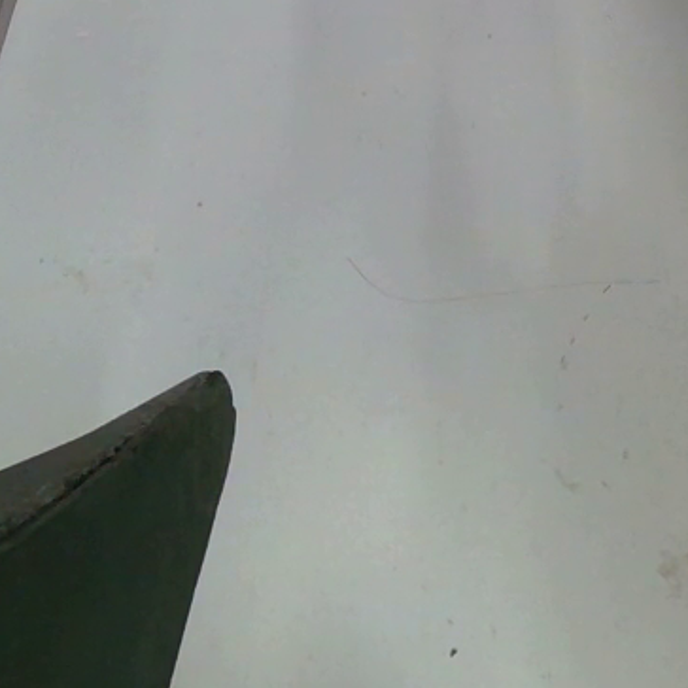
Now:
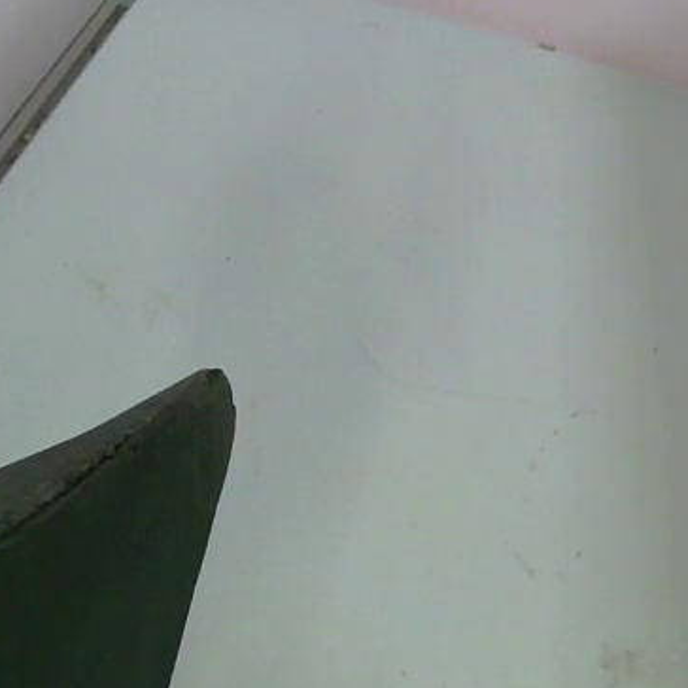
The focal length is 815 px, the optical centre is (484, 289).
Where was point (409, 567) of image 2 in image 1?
[440, 509]
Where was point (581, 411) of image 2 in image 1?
[613, 282]
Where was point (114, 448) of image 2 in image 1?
on the gripper
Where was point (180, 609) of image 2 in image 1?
on the gripper
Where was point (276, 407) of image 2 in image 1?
[277, 362]
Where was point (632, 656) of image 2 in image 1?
out of view
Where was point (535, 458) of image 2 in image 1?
[565, 353]
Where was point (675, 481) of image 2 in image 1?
out of view
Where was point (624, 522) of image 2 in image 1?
[675, 406]
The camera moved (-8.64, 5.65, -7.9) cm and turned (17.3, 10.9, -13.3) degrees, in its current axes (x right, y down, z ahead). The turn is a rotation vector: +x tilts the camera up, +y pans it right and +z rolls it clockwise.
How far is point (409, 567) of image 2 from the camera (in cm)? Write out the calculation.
Same point in image 1: (440, 509)
Lens distortion: small
Corrected for the turn = (440, 509) rotated by (-17.3, -10.9, 13.3) degrees = (171, 780)
Parallax in x = 171 - 409 = -238 px
Pixels from centre = 171 - 484 = -313 px
Depth = (focal length * move right - pixels from centre * move ahead) / parallax = (815 * (-8.64) - (-313) * (-7.9)) / (-238) = (-7041.6 - 2472.7) / (-238) = -9514.3 / (-238) = 40.0 cm
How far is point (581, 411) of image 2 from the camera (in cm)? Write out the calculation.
Same point in image 1: (613, 282)
Lens distortion: small
Corrected for the turn = (613, 282) rotated by (-17.3, -10.9, 13.3) degrees = (428, 545)
Parallax in x = 428 - 581 = -153 px
Pixels from centre = 428 - 484 = -56 px
Depth = (focal length * move right - pixels from centre * move ahead) / parallax = (815 * (-8.64) - (-56) * (-7.9)) / (-153) = (-7041.6 - 442.4) / (-153) = -7484 / (-153) = 48.9 cm
